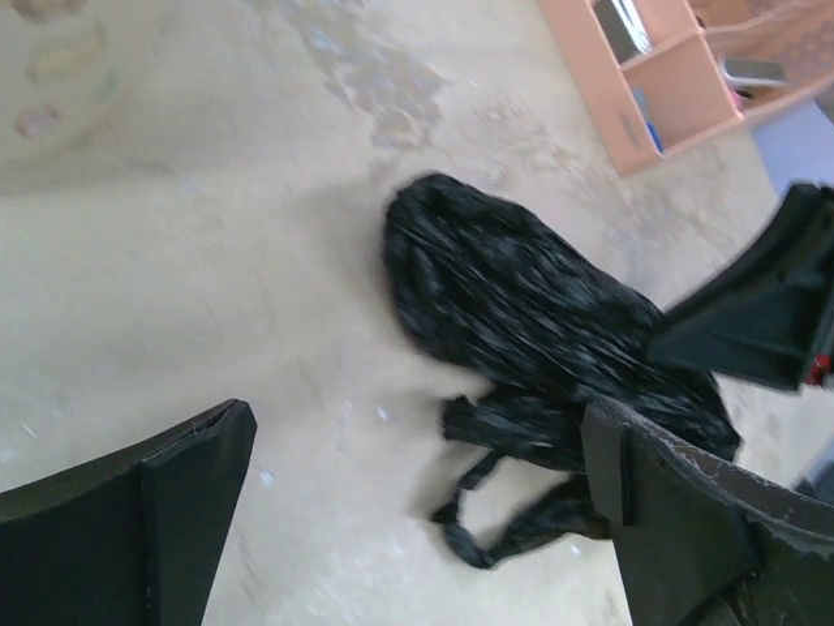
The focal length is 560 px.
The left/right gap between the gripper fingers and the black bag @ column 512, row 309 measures 3.9 centimetres to the right.
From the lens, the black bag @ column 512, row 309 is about 30.0 centimetres away.
